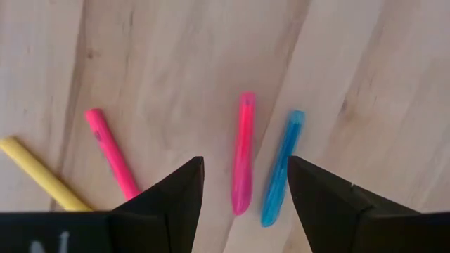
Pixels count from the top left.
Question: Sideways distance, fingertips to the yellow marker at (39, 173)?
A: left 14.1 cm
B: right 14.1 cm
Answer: A

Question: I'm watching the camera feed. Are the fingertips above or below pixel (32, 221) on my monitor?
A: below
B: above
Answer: B

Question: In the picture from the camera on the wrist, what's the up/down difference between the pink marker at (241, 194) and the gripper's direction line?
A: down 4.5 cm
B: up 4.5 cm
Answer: A

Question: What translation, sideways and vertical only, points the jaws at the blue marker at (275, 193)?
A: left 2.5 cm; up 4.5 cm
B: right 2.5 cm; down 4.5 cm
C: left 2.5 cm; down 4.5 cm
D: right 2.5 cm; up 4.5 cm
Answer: B

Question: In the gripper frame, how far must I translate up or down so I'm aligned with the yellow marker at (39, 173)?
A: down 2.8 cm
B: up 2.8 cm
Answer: A

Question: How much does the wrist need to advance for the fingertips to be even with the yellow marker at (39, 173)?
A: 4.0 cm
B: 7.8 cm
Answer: A

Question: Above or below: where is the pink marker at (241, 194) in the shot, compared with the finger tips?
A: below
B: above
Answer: A

